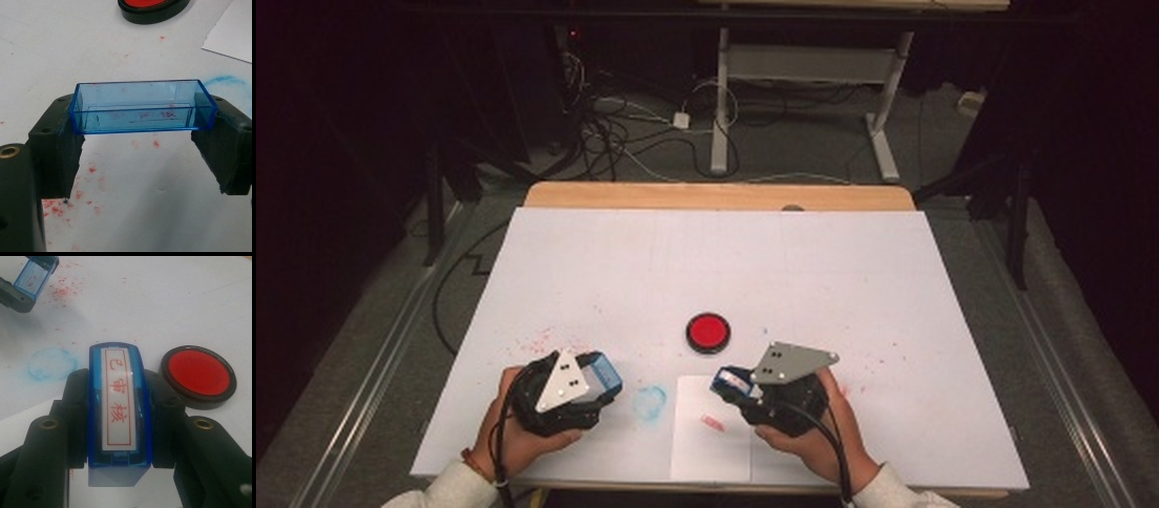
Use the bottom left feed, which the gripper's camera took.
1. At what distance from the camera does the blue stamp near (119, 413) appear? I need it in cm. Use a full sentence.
The blue stamp near (119, 413) is at a depth of 8.4 cm.
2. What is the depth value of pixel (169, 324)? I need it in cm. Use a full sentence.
Pixel (169, 324) sits 28.0 cm from the camera.
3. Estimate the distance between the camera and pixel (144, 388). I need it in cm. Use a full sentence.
As far as I can tell, pixel (144, 388) is 9.0 cm from the camera.
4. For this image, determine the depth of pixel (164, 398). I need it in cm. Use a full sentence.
From the lens, pixel (164, 398) is about 8.3 cm away.
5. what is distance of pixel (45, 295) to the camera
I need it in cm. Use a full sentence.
The distance from the camera to pixel (45, 295) is 28.6 cm.
